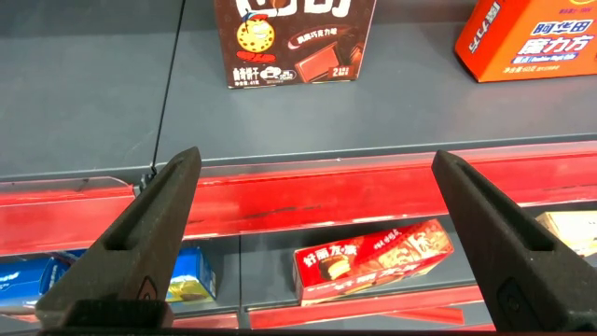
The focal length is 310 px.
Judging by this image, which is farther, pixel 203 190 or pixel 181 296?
pixel 181 296

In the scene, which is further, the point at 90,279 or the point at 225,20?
the point at 225,20

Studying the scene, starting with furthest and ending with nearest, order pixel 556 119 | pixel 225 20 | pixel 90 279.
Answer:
1. pixel 556 119
2. pixel 225 20
3. pixel 90 279

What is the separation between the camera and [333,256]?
458mm

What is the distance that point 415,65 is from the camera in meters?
0.228

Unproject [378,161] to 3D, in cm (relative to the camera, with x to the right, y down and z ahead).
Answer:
(4.8, -0.3, 18.1)

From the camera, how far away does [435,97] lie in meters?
0.211

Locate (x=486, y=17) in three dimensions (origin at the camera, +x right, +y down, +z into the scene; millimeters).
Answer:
(128, -101, 204)

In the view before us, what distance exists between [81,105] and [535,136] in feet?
0.968

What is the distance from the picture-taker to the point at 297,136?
0.189 meters

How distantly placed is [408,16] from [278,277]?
1.481 ft

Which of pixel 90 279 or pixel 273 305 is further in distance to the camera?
pixel 273 305

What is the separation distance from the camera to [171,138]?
0.612 ft

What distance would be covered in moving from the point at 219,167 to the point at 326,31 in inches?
4.05

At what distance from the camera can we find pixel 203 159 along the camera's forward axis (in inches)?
6.98

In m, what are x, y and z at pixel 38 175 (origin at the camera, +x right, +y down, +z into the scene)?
(-0.146, 0.005, 0.170)

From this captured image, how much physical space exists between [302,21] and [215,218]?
12.8cm

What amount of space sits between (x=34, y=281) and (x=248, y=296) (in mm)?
301

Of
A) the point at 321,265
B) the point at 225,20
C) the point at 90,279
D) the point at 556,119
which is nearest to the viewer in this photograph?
the point at 90,279

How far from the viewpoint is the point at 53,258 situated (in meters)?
0.419

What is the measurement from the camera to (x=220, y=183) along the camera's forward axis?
0.173 meters

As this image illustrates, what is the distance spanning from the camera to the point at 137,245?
76 mm

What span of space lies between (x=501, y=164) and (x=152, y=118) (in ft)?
0.728
